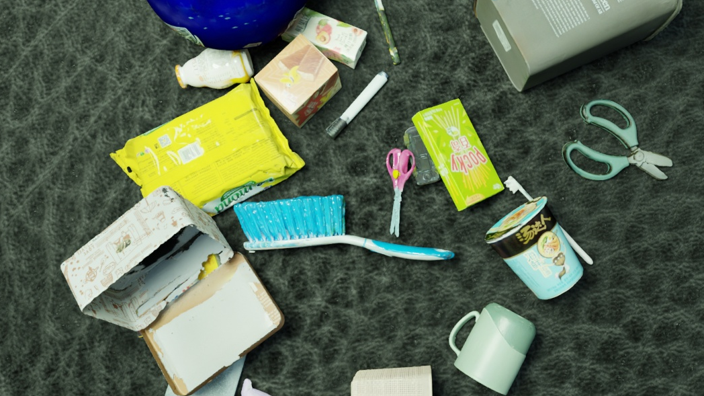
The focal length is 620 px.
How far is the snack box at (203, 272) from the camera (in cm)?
90.3
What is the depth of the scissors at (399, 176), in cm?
91.6
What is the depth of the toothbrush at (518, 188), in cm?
93.4
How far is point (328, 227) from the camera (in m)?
0.872
